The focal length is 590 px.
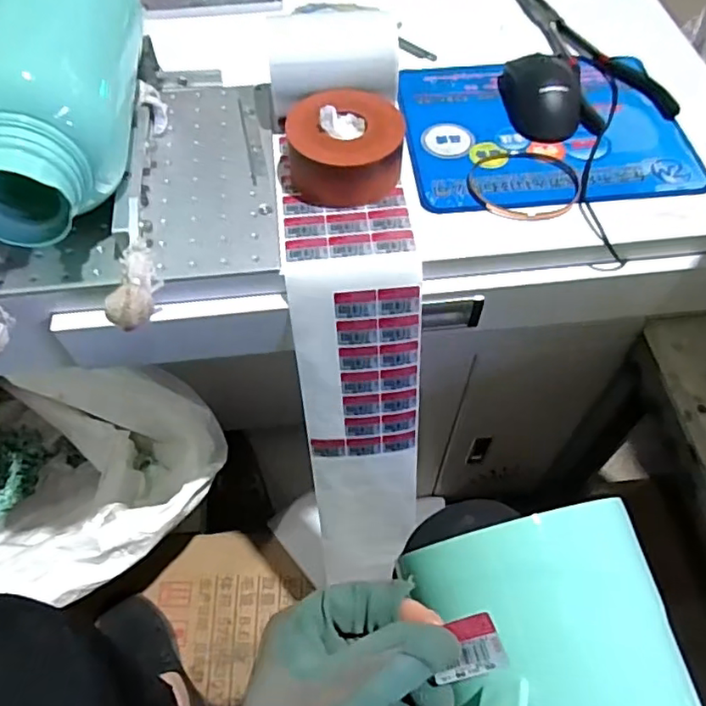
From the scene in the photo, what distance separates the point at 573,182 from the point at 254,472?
0.776 metres

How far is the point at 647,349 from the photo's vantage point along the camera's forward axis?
59.3cm

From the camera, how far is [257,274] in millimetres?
470

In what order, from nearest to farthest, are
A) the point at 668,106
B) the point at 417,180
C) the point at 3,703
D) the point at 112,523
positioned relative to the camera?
the point at 3,703 < the point at 417,180 < the point at 668,106 < the point at 112,523

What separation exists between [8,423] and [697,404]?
1.070 meters

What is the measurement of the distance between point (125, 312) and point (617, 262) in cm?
39.7

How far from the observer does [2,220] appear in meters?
0.411

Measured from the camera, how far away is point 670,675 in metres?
0.289

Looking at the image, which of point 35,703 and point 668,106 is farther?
point 668,106

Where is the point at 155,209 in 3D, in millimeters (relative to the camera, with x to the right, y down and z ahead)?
(-165, -120, 498)

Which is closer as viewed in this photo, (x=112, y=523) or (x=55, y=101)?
(x=55, y=101)

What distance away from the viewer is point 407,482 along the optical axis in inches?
24.31

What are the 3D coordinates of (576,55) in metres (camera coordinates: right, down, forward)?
(0.230, -0.306, 0.625)

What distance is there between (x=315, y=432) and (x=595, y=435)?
389 mm

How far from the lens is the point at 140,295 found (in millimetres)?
432

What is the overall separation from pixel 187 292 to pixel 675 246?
1.331 feet

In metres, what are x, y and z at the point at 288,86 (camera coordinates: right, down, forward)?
(-0.056, -0.233, 0.528)

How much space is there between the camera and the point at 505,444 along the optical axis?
803 mm

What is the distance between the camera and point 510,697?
0.832ft

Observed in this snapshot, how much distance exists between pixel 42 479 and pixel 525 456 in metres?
0.824

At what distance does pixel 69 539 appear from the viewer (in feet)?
2.308

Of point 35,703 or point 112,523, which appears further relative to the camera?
point 112,523

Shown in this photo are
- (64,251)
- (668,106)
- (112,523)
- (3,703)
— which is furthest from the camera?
(112,523)
